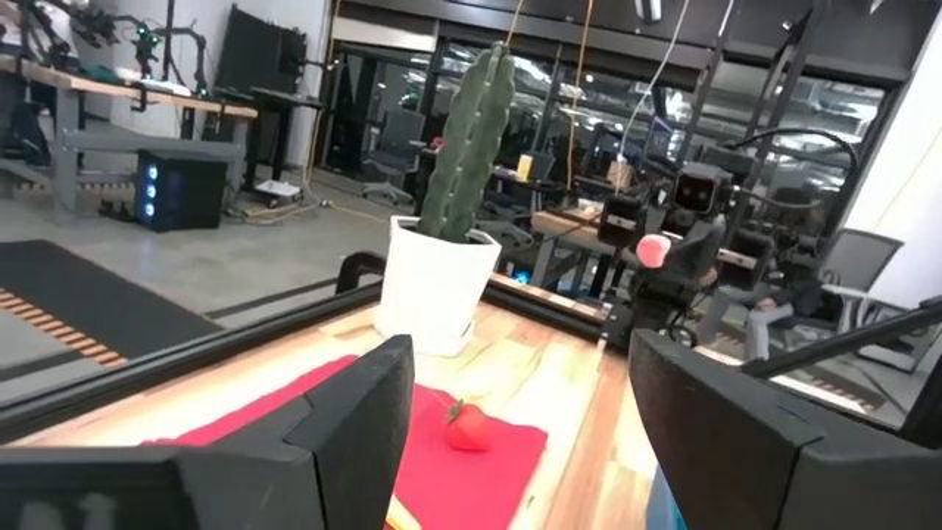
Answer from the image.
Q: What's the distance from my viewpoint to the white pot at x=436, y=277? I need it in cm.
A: 54.5 cm.
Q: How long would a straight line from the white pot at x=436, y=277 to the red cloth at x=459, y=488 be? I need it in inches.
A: 9.4 in.
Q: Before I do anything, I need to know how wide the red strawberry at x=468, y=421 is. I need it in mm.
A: 36 mm.
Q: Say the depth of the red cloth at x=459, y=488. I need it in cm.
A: 37.0 cm.
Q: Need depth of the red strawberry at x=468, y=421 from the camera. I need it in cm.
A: 41.1 cm.
